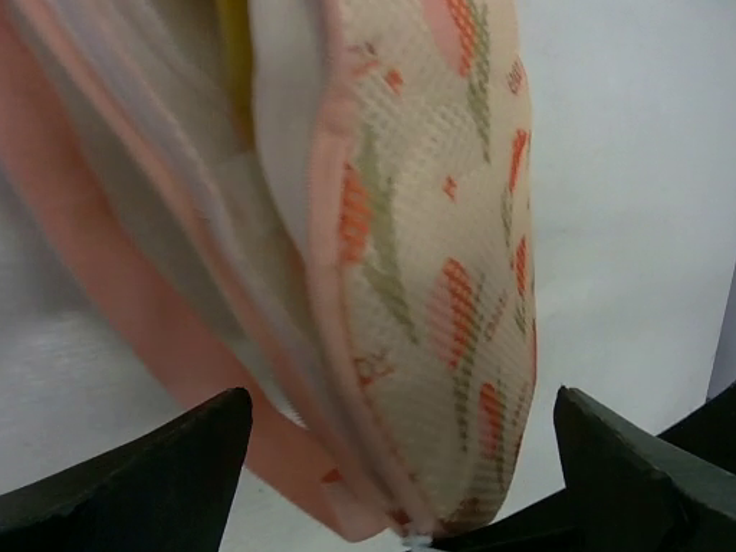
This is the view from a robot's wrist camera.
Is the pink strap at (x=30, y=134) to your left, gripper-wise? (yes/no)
yes
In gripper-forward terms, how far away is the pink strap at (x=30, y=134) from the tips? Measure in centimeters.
It's 5.0cm.
